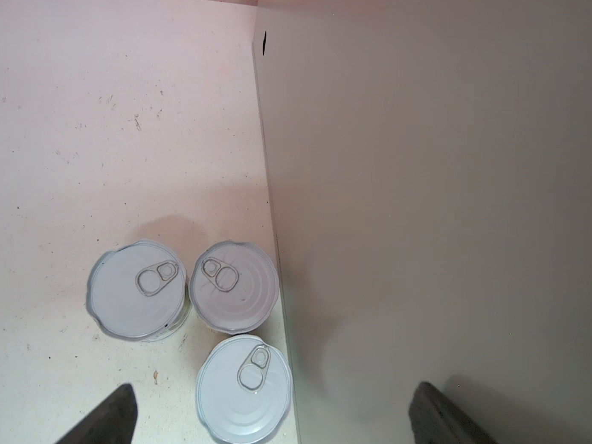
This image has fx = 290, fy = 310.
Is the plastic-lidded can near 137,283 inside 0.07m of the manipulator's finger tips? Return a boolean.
False
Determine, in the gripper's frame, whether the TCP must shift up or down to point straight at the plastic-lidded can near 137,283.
Down
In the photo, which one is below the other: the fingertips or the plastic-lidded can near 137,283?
The fingertips
